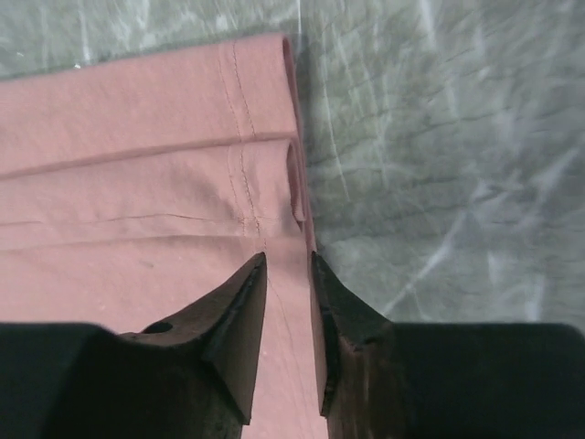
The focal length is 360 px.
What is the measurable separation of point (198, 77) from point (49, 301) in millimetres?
168

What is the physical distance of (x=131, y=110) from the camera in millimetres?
154

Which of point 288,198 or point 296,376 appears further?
point 296,376

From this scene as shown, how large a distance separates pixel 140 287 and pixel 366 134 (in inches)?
5.69

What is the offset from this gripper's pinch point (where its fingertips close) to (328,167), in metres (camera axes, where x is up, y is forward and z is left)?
(0.040, 0.008, -0.018)

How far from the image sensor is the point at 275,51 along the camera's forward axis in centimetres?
13.1

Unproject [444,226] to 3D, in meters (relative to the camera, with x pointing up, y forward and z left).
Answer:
(-0.004, 0.158, -0.064)

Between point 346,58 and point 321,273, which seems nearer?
point 321,273

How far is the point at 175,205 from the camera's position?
15.9cm

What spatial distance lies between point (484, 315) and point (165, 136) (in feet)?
0.554

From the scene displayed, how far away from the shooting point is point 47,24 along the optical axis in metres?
0.154

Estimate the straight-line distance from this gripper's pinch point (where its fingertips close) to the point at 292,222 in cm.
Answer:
1.9

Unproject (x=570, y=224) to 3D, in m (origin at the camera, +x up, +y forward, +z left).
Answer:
(-0.003, 0.148, -0.113)

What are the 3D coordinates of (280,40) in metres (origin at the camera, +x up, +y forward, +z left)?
(0.064, 0.129, 0.007)

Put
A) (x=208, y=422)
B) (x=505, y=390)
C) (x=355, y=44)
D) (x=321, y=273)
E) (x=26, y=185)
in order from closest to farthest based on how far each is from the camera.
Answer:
1. (x=505, y=390)
2. (x=208, y=422)
3. (x=321, y=273)
4. (x=355, y=44)
5. (x=26, y=185)

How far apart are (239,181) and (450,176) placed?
0.088 meters

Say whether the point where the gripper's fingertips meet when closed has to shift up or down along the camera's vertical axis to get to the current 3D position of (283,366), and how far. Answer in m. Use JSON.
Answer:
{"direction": "down", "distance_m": 0.065}

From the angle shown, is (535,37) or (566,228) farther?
(566,228)

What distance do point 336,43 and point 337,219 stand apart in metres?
0.073

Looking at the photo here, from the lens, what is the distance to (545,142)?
0.455ft

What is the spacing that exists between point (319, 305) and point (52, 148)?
0.155 meters

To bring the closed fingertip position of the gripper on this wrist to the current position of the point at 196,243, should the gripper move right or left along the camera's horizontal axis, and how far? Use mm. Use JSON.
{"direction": "left", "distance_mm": 46}

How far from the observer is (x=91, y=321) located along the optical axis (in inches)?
8.36

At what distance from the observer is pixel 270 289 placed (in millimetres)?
182

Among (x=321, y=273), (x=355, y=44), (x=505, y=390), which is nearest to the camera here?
(x=505, y=390)

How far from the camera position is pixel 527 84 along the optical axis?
5.22 inches

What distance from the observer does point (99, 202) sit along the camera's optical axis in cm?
16.5
